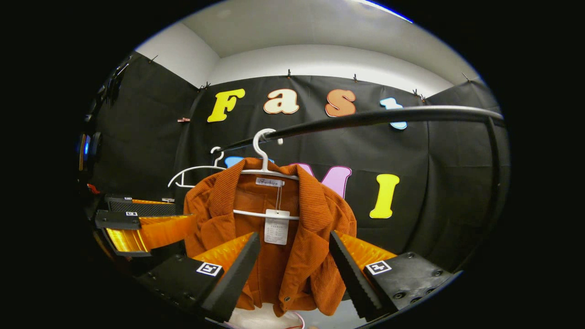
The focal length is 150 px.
<question>Is the surface at column 268, row 167 nearer to the camera than the surface at column 287, row 114, or the other way round?</question>
<answer>the surface at column 268, row 167</answer>
<question>What is the distance between the camera and the surface at column 268, row 192?</question>
<answer>28.8 cm</answer>
<question>How far are the surface at column 268, row 167 and the surface at column 227, row 71 from each other?</question>
<answer>199.1 cm</answer>
<question>please estimate depth for the surface at column 299, row 59</question>
<answer>124.1 cm</answer>
<question>How far apart are the surface at column 384, row 197 and the surface at column 244, row 72 in real space, point to point?</question>
<answer>193.9 cm</answer>
<question>Tell me how far it is between the surface at column 287, row 114 and the surface at column 299, row 59.</question>
<answer>112.9 cm</answer>
